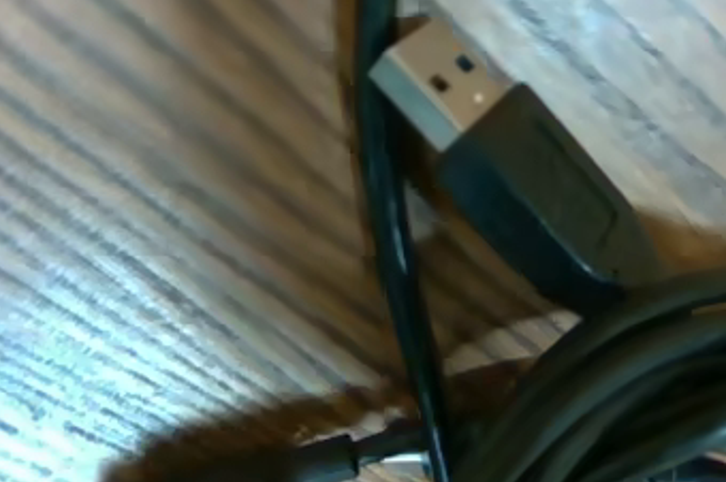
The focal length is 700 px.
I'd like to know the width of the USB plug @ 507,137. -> 1.7 cm
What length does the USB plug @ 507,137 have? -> 4.1 cm
